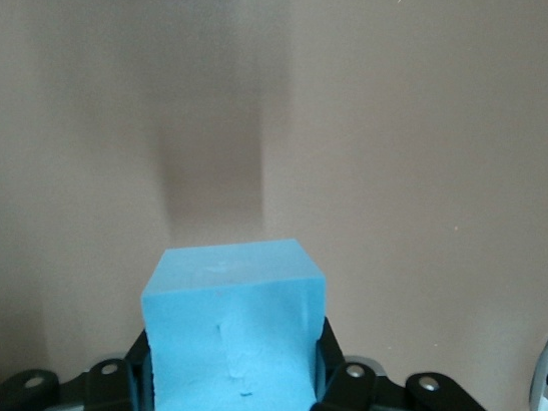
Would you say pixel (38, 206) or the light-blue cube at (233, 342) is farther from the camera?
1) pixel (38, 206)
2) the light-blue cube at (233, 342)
1
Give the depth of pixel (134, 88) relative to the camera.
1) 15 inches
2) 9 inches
2
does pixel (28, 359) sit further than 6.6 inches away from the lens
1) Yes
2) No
1
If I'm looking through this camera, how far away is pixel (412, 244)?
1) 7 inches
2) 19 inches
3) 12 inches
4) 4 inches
3
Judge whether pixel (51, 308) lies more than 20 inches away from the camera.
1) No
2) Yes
1
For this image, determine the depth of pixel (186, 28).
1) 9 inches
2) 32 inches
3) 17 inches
1
